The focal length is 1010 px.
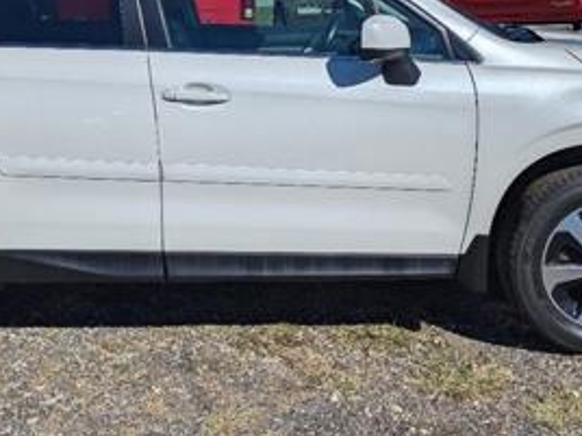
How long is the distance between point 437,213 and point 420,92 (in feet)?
1.53

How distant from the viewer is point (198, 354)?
409 centimetres

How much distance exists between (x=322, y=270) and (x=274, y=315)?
671 mm

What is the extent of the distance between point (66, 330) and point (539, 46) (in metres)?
2.25

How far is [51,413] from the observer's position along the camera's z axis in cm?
359

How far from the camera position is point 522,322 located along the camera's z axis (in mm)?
4309

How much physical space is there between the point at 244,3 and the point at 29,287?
1.76 metres

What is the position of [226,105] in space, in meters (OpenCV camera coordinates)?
(-0.23, -0.41, 3.68)

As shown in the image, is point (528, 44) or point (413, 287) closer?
point (528, 44)

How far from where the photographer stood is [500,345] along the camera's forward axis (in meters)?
4.21

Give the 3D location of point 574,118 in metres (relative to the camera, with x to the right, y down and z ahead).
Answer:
(1.04, -0.37, 3.81)

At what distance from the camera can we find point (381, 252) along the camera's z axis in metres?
3.89

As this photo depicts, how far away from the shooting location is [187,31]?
378 cm

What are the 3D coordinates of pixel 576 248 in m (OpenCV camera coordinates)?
(1.07, 0.11, 3.94)

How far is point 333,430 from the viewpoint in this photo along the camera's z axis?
3.52 meters

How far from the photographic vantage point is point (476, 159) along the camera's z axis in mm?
3811

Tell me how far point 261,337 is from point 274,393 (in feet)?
1.66

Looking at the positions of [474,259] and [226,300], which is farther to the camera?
[226,300]

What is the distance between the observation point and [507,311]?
4590 millimetres

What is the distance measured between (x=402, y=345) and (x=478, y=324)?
0.43 meters
